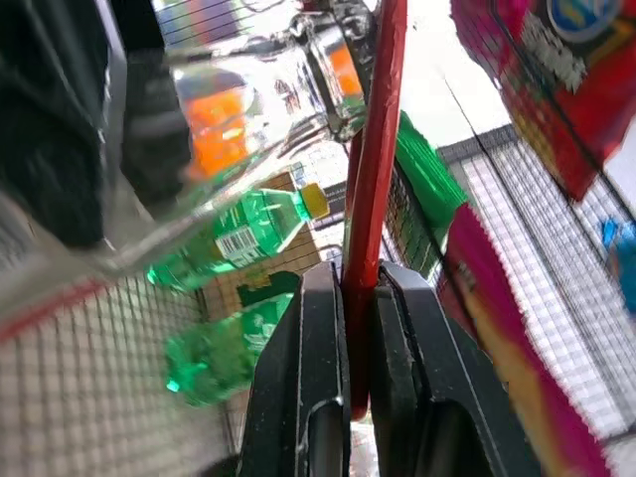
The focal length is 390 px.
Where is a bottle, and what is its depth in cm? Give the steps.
Location: (254, 231)
Edge pixels: (177, 290), (313, 183)
Span in pixels = sqrt((313 - 177)^2 + (290 - 183)^2) = 173 px
Actual span ≈ 14.7 cm
Distance = focal length * actual span / span in pixels = 390 * 14.7 / 173 = 33.1 cm
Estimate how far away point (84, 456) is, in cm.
18.0
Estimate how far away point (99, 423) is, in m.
0.195
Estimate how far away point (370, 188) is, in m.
0.078
